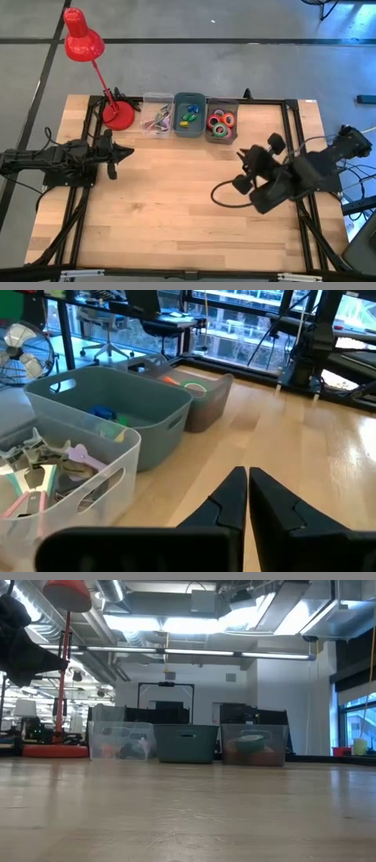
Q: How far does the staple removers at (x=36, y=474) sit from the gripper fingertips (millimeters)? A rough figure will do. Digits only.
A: 261
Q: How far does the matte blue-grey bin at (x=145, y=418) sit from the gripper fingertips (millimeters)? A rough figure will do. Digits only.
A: 363
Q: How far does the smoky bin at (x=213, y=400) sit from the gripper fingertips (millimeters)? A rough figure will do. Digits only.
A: 343
